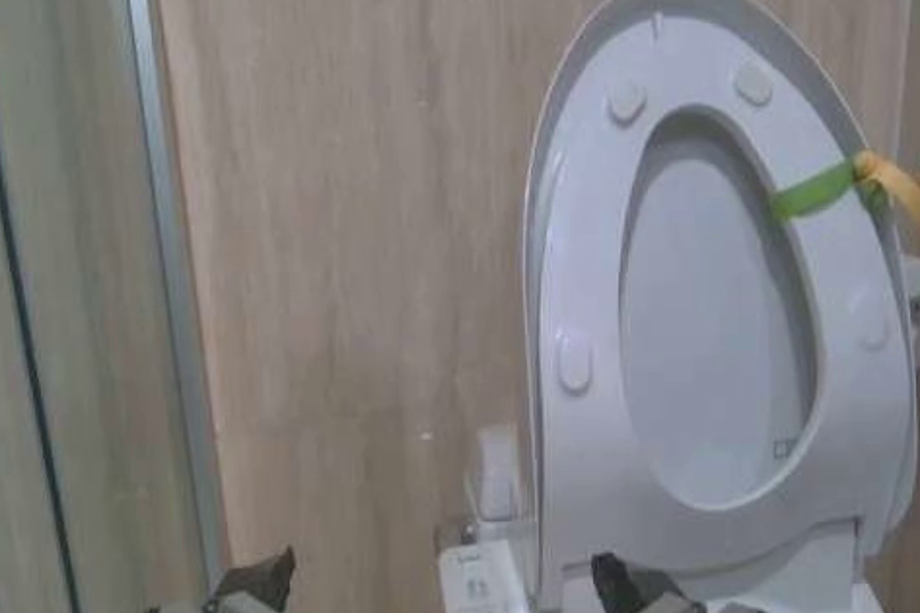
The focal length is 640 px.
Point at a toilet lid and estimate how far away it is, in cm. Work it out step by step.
Location: (722, 380)
Edge pixels: (526, 293), (899, 268)
Apparent size = √((899 − 526)² + (293 − 268)²) = 374 px
Physical size ≈ 37.1 cm
Depth = focal length × physical size / apparent size = 640 × 37.1 / 374 = 63.5 cm
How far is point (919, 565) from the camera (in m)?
0.99
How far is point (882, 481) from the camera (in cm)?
63.5
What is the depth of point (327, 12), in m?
0.86
